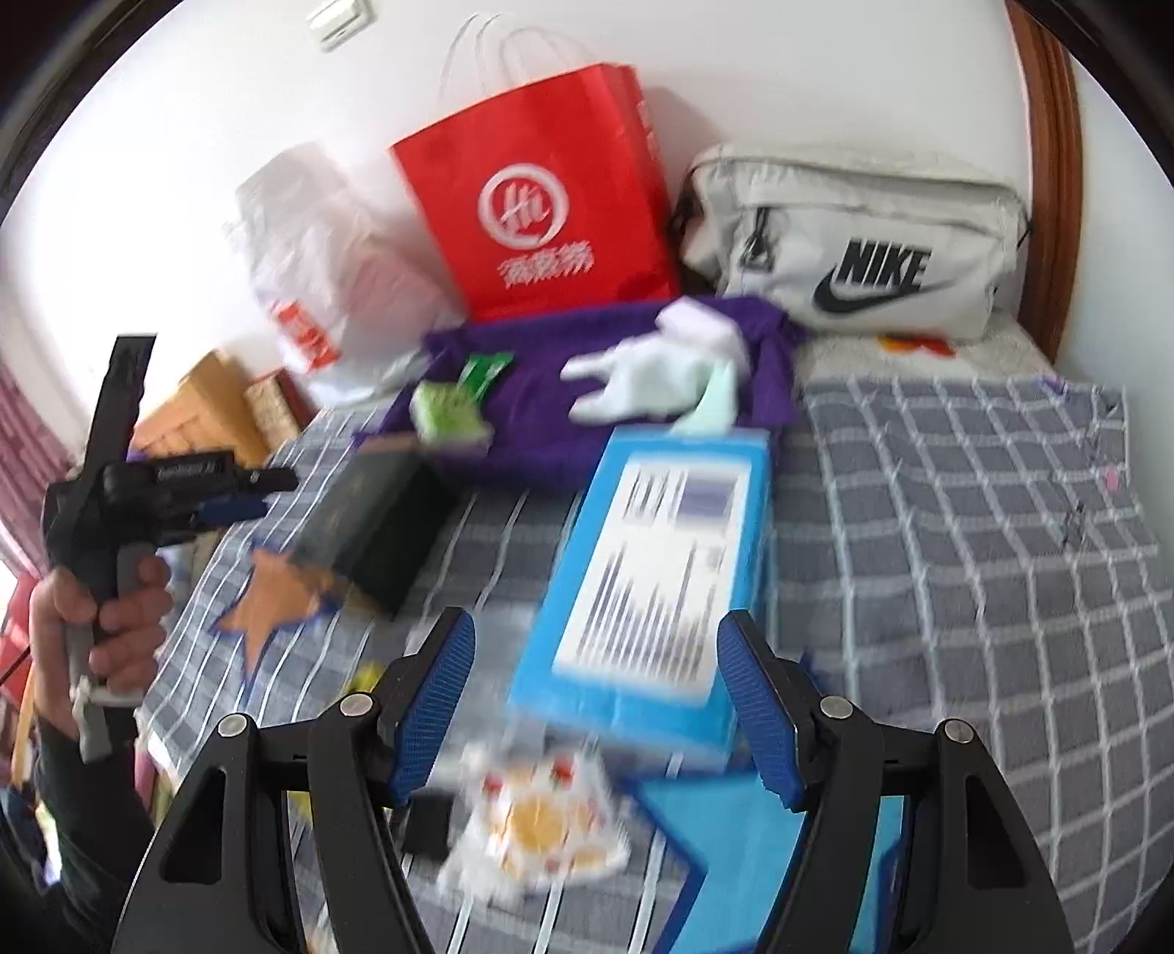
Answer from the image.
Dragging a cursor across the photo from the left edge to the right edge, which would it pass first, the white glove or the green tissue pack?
the green tissue pack
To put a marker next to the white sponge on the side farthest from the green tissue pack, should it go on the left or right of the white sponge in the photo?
right
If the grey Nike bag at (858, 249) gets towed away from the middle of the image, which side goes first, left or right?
right
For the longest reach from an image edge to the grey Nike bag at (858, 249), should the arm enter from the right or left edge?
left
